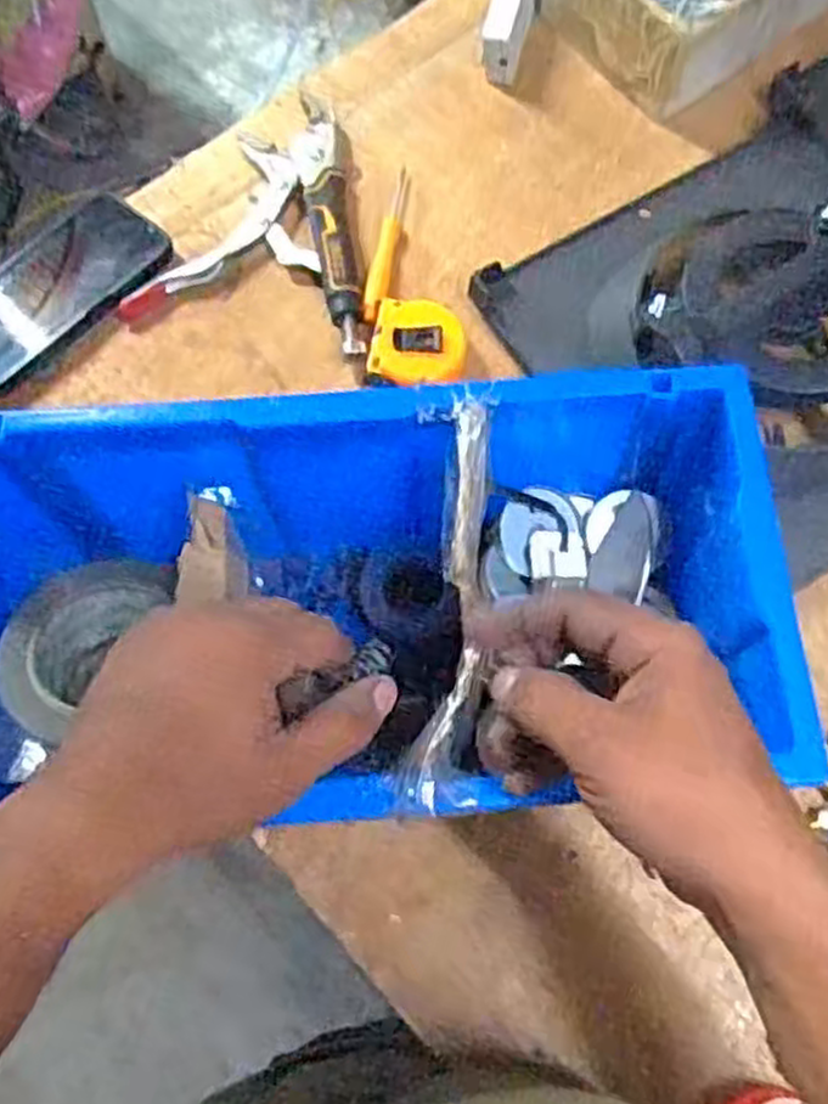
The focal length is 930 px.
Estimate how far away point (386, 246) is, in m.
0.671
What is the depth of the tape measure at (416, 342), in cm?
64.1
